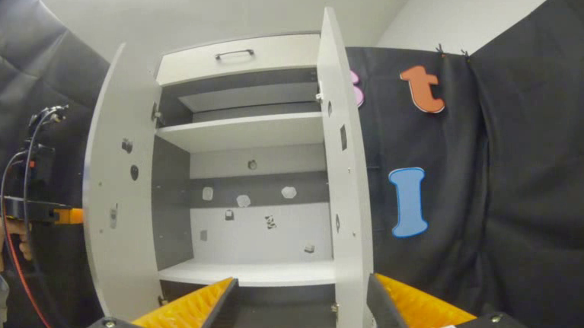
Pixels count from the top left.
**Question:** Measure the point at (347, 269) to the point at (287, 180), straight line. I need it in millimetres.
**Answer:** 532 millimetres

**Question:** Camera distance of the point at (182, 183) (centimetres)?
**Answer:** 82.0 centimetres

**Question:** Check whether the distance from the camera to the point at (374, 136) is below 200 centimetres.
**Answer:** yep

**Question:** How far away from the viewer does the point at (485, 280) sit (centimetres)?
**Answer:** 71.5 centimetres

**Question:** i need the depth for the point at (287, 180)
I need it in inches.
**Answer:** 34.3 inches

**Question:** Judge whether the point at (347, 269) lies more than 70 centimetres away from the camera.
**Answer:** nope

